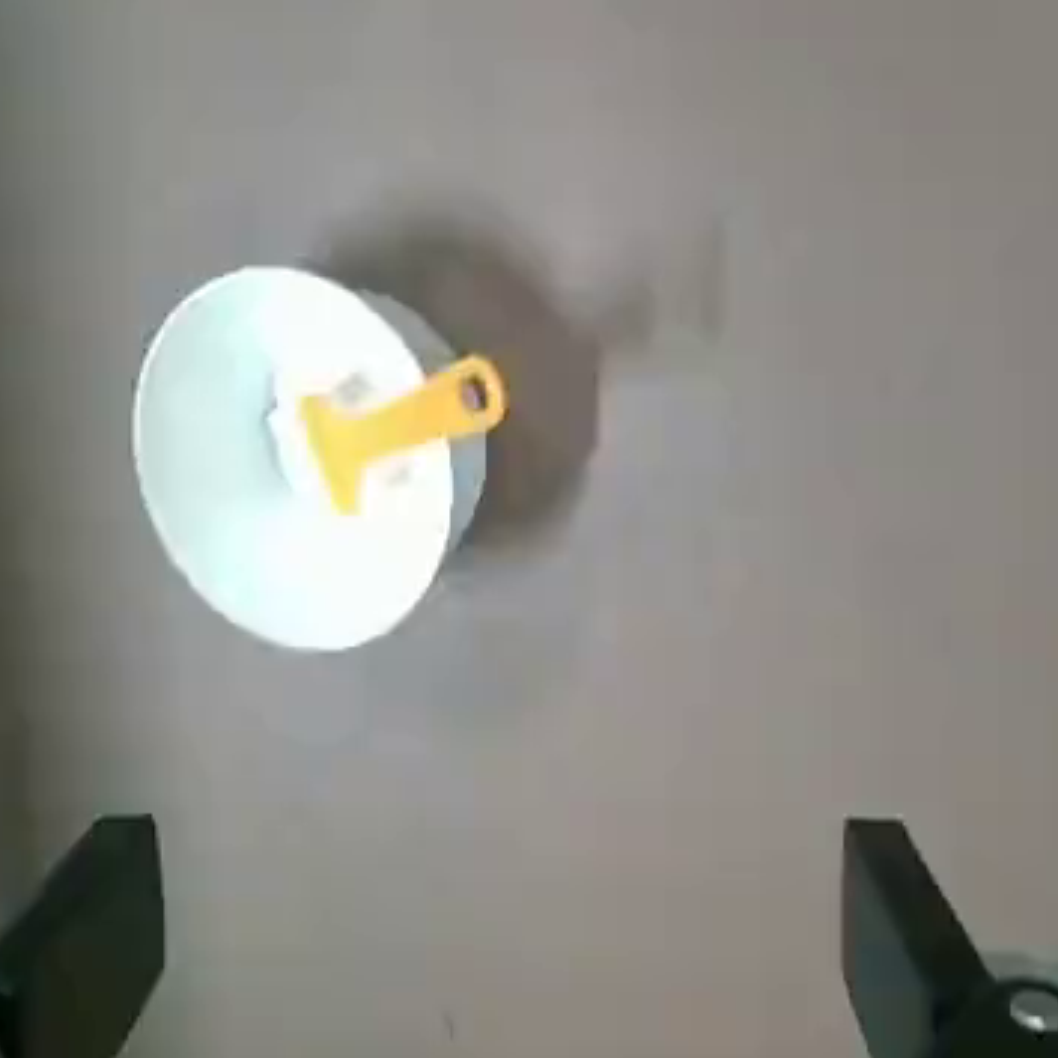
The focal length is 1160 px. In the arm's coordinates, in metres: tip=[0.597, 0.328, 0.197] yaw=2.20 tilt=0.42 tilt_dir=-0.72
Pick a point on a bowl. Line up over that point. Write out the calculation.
Bowl: at (305, 460)
Spot straight below the gripper: (821, 486)
Error right in the picture ≈ -0.170 m
Error up in the picture ≈ -0.005 m (measured in the arm's xy plane; from this camera angle, the point appears above the landing spot)
Picture right, in the arm's axes = (cos(yaw), sin(yaw)) = (cos(2.20), sin(2.20)) = (-0.589, 0.808)
Picture up, in the arm's axes = (-sin(yaw), cos(yaw)) = (-0.808, -0.589)
Move = error right * picture right + error up * picture up = -0.170 * (-0.589, 0.808) + (-0.005) * (-0.808, -0.589) = (0.104, -0.134) m
Goal = tip + move = (0.597, 0.328) + (0.104, -0.134) = (0.701, 0.194) m
Distance to move = sqrt(0.104^2 + (-0.134)^2) = 0.170 m
Lined up before moving (within 0.02 m)? 0.170 >= 0.02, so no
